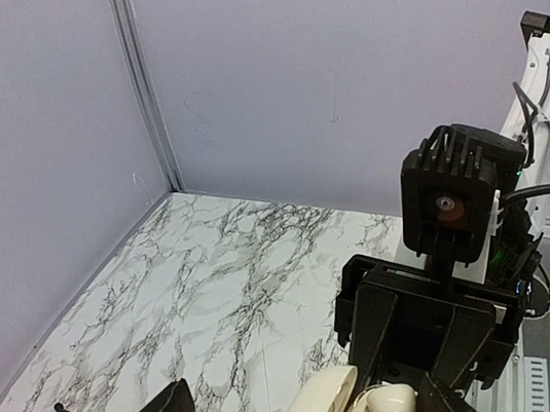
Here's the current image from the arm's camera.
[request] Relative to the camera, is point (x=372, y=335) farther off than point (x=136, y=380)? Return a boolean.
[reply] False
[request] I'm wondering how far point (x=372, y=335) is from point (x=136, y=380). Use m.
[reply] 0.462
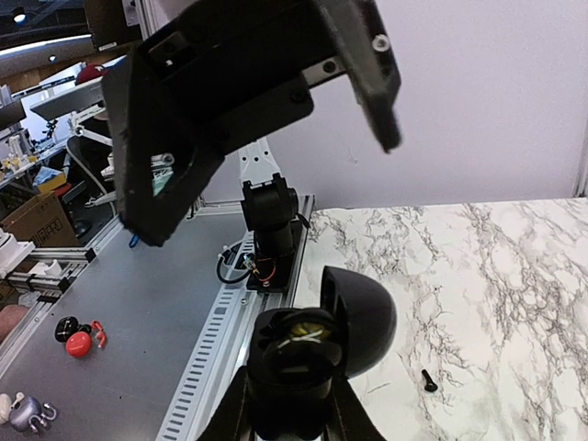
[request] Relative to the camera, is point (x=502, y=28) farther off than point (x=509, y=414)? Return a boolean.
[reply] True
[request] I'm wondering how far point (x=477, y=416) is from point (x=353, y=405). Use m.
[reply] 0.318
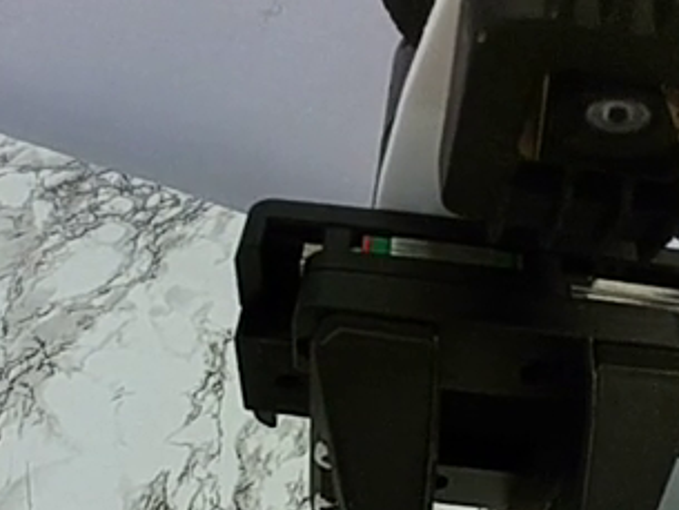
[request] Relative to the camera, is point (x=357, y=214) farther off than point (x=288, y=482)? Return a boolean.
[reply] False
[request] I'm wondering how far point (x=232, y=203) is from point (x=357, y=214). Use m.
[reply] 0.615
